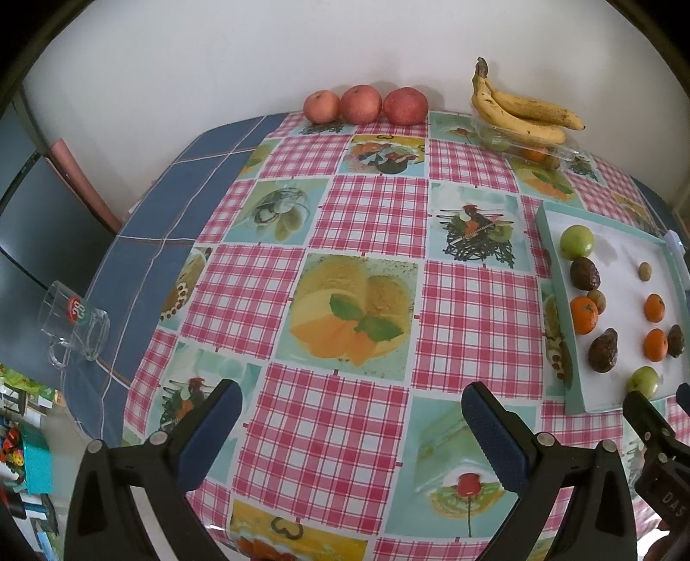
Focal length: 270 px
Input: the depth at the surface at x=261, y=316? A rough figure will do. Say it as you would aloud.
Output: twenty-four centimetres
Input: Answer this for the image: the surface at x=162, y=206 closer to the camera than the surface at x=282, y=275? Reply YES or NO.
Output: NO
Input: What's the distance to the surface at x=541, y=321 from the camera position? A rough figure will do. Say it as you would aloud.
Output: twenty centimetres
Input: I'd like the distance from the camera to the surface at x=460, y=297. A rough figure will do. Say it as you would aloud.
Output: twenty-two centimetres
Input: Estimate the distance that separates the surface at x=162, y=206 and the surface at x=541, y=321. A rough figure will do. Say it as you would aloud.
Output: fifty-seven centimetres
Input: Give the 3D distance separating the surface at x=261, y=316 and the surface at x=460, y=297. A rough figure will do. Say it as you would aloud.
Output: eighteen centimetres
